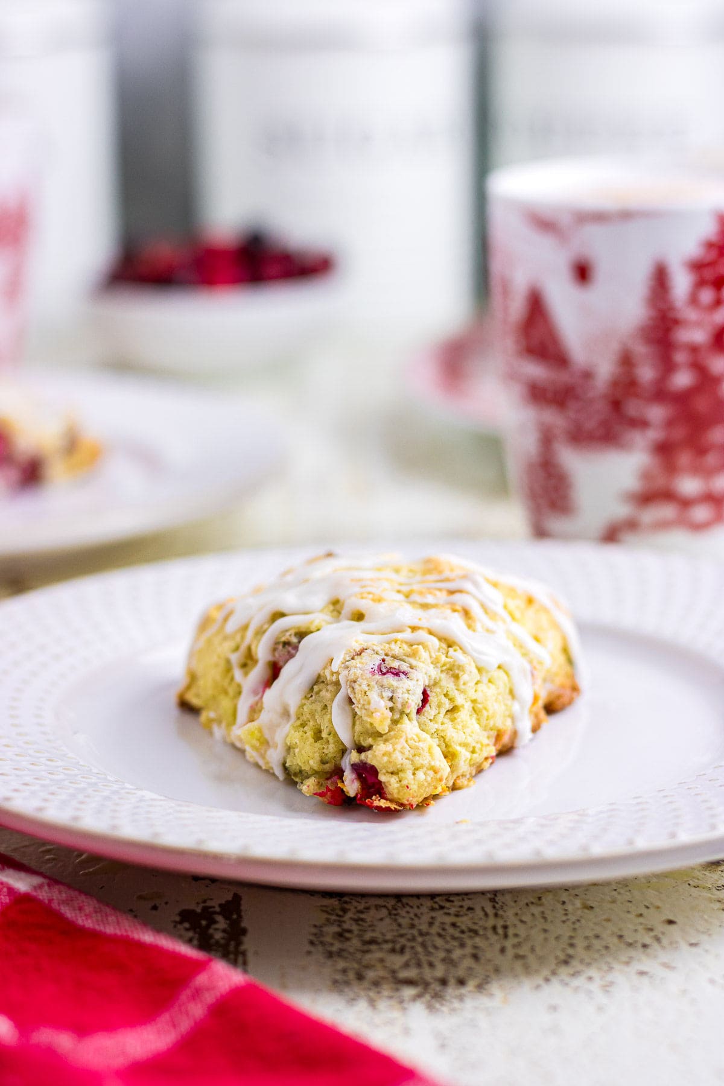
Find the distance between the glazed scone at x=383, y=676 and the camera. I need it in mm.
Approximately 492 mm.
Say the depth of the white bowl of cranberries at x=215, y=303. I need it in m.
Estimated at 0.888 m.
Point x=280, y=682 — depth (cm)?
Somewhere near 50.4 cm.
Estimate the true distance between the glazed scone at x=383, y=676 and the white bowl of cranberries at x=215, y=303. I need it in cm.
It comes to 42.3 cm.
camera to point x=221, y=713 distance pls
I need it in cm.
It's roughly 52.1 cm from the lens.
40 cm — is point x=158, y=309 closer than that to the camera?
No
